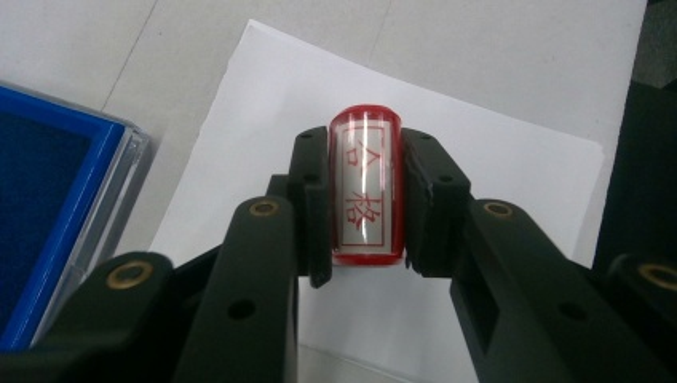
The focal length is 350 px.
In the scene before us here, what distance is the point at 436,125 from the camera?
0.458ft

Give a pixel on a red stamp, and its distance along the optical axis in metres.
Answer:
(364, 185), 0.102 metres

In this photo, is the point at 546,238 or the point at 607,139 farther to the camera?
the point at 607,139

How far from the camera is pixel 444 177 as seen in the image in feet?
0.28

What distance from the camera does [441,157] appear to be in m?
0.10

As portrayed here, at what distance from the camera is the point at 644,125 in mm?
252

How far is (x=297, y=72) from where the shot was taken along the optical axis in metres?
0.14

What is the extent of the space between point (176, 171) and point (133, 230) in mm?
27

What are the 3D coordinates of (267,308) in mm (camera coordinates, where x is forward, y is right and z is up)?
(54, -11, -18)

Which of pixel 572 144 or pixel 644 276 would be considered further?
pixel 572 144

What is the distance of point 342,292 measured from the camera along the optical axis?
0.13 metres

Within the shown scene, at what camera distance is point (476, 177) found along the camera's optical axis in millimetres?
138

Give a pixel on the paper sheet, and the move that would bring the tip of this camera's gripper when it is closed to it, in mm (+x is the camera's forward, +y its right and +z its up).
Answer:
(494, 160), offset (32, 58, 8)

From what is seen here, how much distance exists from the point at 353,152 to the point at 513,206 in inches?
1.80

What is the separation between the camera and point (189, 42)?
0.14 meters

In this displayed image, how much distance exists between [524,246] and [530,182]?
8.3cm

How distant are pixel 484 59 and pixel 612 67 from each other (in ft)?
0.19

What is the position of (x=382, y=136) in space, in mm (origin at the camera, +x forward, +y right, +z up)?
(104, 13, 17)

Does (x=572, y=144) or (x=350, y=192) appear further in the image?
(x=572, y=144)
